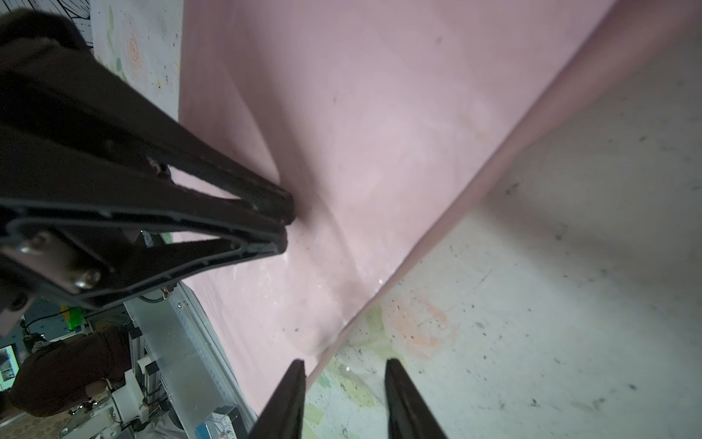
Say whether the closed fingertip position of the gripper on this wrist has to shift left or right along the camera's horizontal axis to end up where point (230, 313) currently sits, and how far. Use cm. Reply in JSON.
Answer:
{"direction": "left", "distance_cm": 6.6}

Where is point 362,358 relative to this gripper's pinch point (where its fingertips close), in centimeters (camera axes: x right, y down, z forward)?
(1.5, 4.4, 10.5)

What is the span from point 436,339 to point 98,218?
166 mm

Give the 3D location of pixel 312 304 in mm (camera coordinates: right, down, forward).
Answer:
(-13, 26, 96)

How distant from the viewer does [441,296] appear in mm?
147

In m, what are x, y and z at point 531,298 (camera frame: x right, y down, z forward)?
(0.091, 0.030, 0.120)

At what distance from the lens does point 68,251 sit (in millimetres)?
78

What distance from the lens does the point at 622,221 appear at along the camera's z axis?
3.78 inches

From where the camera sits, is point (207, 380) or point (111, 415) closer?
point (207, 380)

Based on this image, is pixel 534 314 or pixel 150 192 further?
pixel 534 314

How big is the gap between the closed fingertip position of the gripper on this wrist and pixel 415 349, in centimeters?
9.0

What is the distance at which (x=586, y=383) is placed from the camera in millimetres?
114

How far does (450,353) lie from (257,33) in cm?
17.5

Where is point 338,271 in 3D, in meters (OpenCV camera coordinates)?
(-0.002, 0.012, 0.083)

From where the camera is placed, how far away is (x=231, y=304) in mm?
140

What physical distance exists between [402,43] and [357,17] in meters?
0.01

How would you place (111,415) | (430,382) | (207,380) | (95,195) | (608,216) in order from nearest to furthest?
(95,195) < (608,216) < (430,382) < (207,380) < (111,415)

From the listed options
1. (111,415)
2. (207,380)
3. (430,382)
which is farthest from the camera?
(111,415)

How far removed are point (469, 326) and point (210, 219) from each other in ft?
0.46

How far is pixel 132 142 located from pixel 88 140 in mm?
15

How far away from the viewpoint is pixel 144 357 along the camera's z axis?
78.0 centimetres

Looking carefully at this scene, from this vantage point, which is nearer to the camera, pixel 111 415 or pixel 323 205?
pixel 323 205

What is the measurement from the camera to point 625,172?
0.09 m

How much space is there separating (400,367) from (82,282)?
111 millimetres

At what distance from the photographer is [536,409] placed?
12.9cm

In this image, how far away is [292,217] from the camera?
93mm

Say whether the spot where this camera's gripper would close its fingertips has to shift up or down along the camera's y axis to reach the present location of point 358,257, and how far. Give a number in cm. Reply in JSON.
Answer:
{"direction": "up", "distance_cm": 4.3}
